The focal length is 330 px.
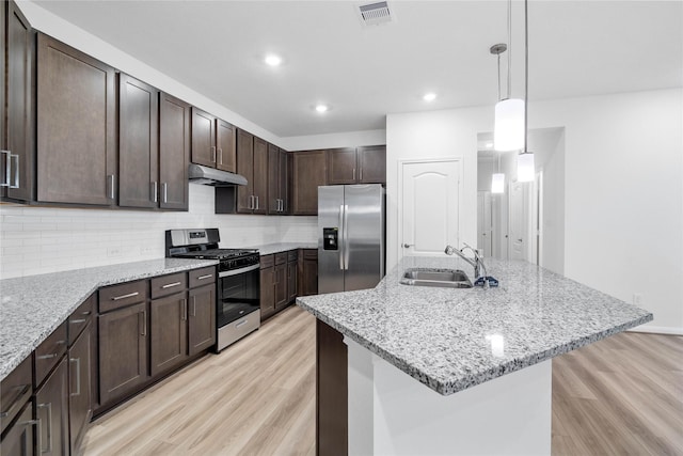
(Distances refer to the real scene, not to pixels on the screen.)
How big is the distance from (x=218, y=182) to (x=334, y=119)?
1888mm

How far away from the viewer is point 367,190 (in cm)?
426

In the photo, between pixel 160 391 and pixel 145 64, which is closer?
pixel 160 391

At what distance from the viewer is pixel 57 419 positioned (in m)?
1.33

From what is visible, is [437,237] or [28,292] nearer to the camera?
[28,292]

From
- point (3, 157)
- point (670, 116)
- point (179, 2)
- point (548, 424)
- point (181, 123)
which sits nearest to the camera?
point (548, 424)

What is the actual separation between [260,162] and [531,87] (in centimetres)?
328

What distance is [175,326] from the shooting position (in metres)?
2.57

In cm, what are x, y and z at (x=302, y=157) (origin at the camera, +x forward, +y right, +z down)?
(512, -61, -111)

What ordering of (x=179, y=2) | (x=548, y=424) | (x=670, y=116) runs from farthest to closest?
(x=670, y=116) → (x=179, y=2) → (x=548, y=424)

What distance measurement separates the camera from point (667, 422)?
6.58 ft

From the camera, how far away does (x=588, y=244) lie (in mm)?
3770

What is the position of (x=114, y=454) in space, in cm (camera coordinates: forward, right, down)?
(174, -121, 121)

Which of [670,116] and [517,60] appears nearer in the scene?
[517,60]

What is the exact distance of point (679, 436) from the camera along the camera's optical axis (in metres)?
1.88

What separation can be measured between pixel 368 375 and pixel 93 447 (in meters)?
1.69

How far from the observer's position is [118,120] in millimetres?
2369

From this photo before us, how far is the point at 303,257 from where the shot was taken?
4867 mm

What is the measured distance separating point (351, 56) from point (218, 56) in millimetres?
1141

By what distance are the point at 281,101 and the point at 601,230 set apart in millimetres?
3995

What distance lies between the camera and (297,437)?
6.20ft

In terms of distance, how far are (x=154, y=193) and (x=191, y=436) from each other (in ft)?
5.91

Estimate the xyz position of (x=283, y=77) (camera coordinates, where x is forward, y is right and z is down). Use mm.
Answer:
(3229, -575, -1488)
